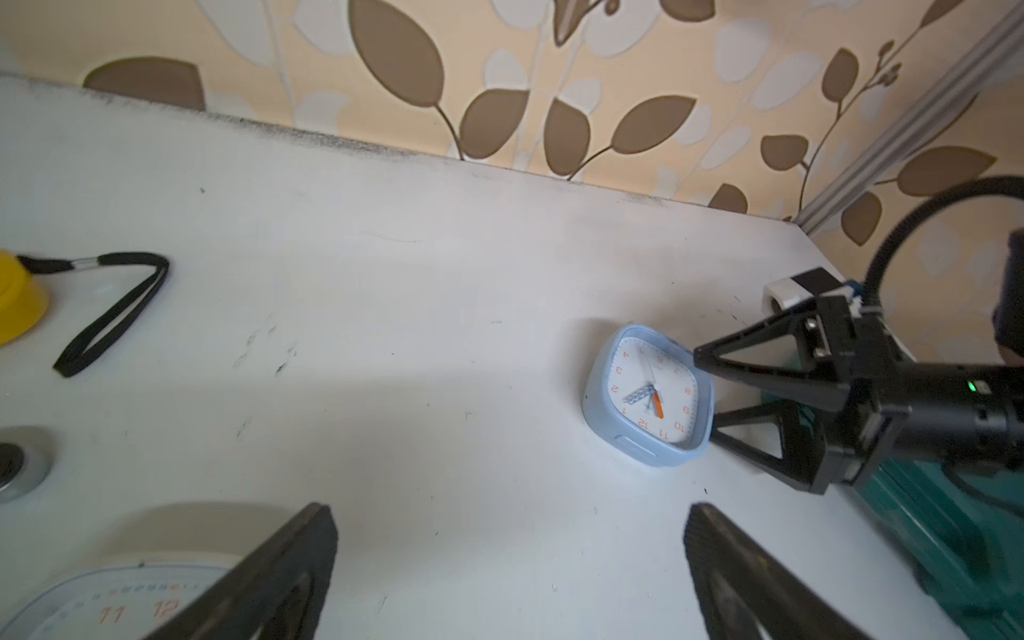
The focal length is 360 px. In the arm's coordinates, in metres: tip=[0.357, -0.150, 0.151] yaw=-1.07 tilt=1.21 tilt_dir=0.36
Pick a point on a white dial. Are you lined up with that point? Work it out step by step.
White dial: at (110, 593)
Spot straight below the gripper: (424, 587)
Gap right in the image: about -0.125 m
Gap up in the image: about -0.008 m
Image right, in the arm's axes = (cos(yaw), sin(yaw)) = (cos(-1.07), sin(-1.07)) = (0.480, -0.877)
Image up, in the arm's axes = (-sin(yaw), cos(yaw)) = (0.877, 0.480)
Move = gap right * image right + gap up * image up = -0.125 * (0.480, -0.877) + (-0.008) * (0.877, 0.480) = (-0.067, 0.106) m
New position = tip + move = (0.357, -0.150) + (-0.067, 0.106) = (0.290, -0.044) m
Length of the move = sqrt((-0.067)^2 + 0.106^2) = 0.125 m
Lined up (within 0.02 m)? 0.125 >= 0.02, so no
